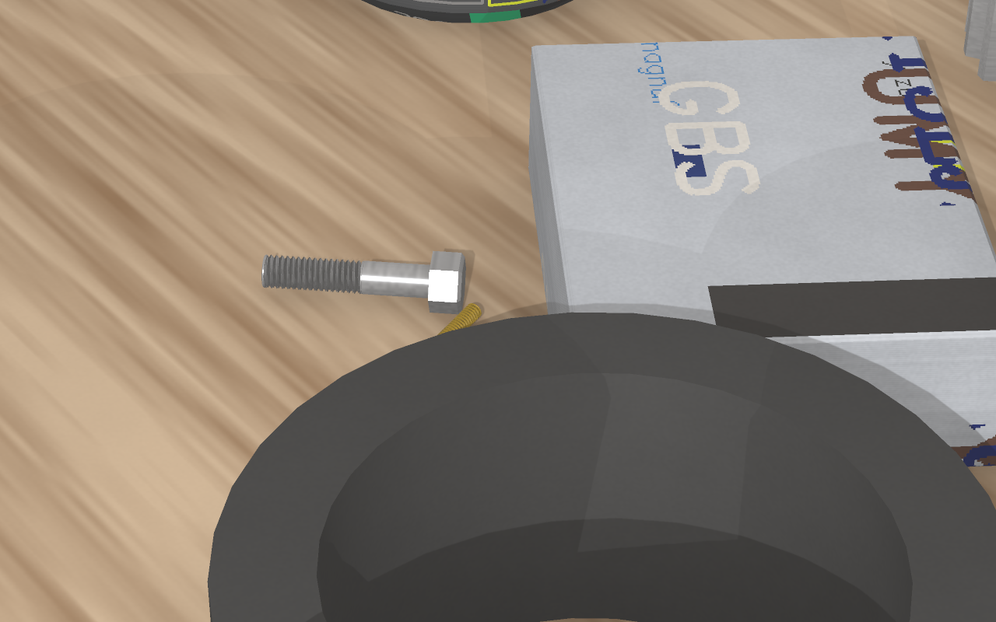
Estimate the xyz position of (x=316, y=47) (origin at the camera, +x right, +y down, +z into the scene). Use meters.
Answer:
(-0.036, -0.053, 0.514)

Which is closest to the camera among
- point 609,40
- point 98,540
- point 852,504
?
point 852,504

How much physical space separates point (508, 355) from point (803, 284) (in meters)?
0.067

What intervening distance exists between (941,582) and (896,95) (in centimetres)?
14.5

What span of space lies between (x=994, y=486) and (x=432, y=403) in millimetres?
108

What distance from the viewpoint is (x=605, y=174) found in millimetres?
432

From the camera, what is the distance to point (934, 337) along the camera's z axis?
39.9 centimetres

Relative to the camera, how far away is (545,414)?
36.3 centimetres

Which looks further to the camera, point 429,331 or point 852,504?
point 429,331

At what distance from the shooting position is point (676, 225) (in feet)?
1.379

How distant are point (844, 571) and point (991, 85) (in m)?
0.178

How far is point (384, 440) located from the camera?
348mm

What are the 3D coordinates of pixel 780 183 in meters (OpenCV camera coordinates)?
(0.047, -0.021, 0.430)

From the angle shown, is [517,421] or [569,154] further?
[569,154]

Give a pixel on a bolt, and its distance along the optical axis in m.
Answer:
[375, 277], 0.444 m

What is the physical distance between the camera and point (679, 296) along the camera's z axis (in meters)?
0.406

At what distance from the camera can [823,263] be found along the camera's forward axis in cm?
41.3

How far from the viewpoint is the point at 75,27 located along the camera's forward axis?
519 mm
